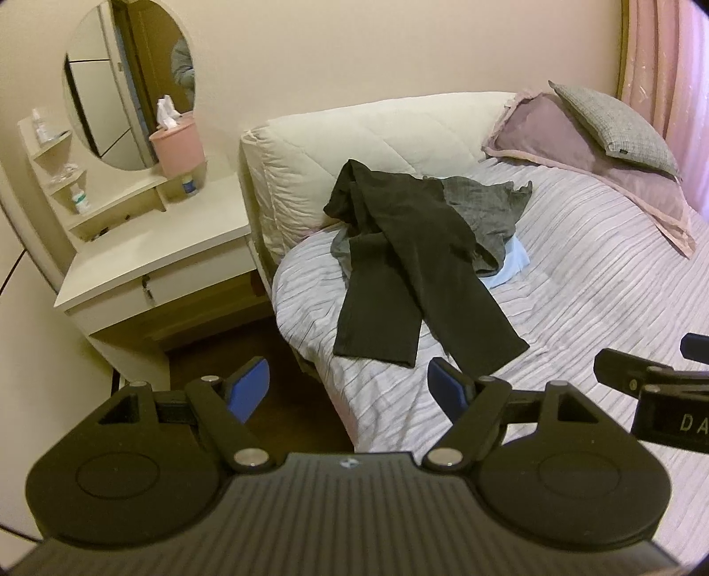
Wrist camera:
If I drew a straight line from the surface at <439, 429> to the surface at <309, 180>, how long would it be, in inches? Answer in a sentence.
=> Between the surface at <439, 429> and the surface at <309, 180>, the distance is 27.3 in.
Which one is closer up, the surface at <405, 219> or the surface at <165, 401>? Answer in a sentence.
=> Between the surface at <405, 219> and the surface at <165, 401>, the lens is nearest to the surface at <165, 401>.
Camera-to-surface at <517, 187> range, in inches? Answer in a sentence.
=> Along the camera's viewing axis, the surface at <517, 187> is 32.5 in out.
Hey, which is nearer the camera, the surface at <76, 194> or the surface at <173, 401>? Answer in a sentence.
=> When the surface at <76, 194> and the surface at <173, 401> are compared by distance to the camera, the closer is the surface at <173, 401>.
Give me the depth of the surface at <309, 180>. Give it in inches. Answer in a sentence.
=> The distance between the lens and the surface at <309, 180> is 34.1 in.
